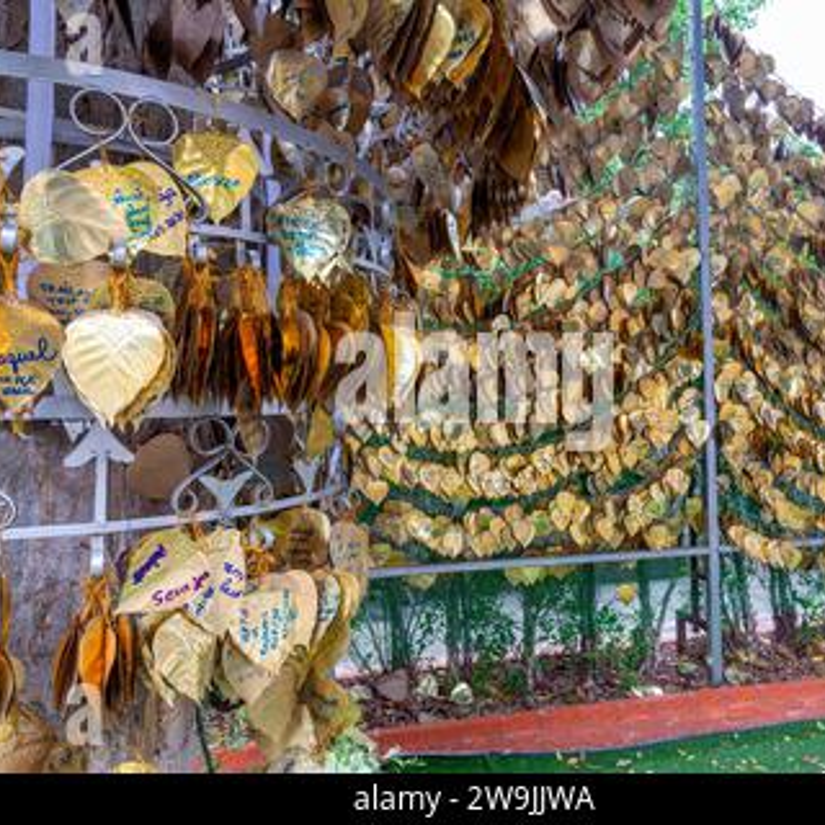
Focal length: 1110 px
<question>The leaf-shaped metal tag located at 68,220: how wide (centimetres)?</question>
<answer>~8.1 centimetres</answer>
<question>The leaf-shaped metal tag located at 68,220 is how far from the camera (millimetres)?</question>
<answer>~838 millimetres</answer>
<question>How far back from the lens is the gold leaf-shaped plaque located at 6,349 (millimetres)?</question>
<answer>~830 millimetres</answer>
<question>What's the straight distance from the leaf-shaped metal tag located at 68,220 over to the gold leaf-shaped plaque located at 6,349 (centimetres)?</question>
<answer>~10.7 centimetres</answer>
